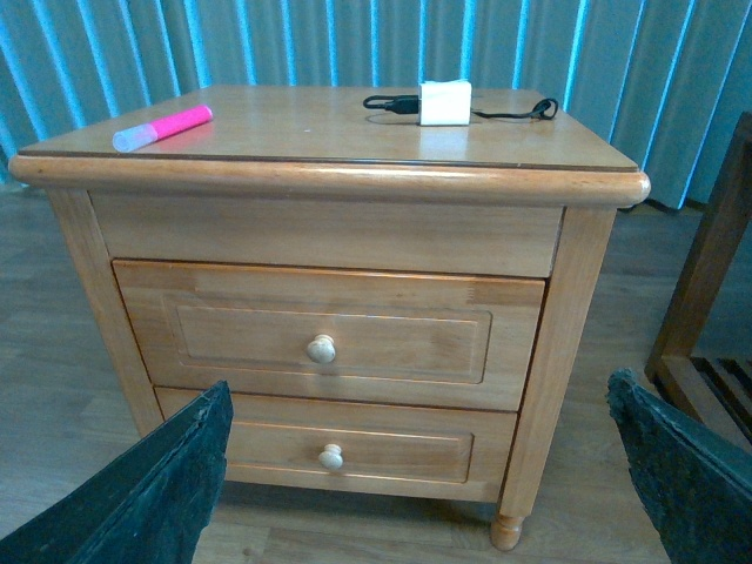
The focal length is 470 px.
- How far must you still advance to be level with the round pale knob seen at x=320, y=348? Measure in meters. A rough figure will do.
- 0.26 meters
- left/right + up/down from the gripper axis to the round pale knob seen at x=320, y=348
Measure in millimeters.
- Left: 59 millimeters, then down: 188 millimeters
